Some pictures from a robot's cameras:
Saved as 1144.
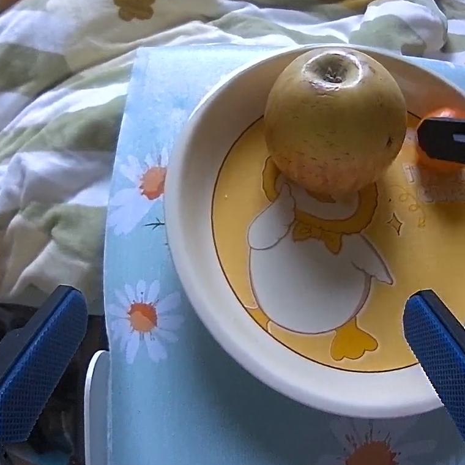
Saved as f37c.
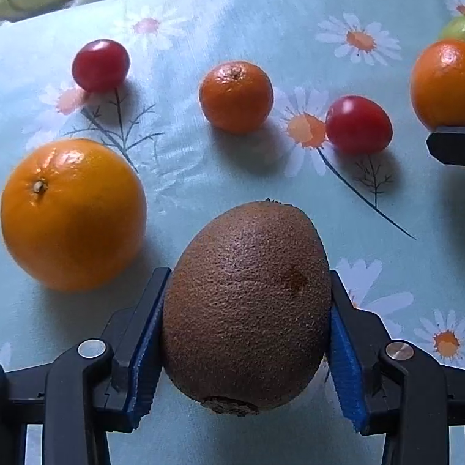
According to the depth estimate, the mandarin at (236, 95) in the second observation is 6.7 inches from the camera.
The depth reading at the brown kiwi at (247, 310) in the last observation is 3.5 inches.
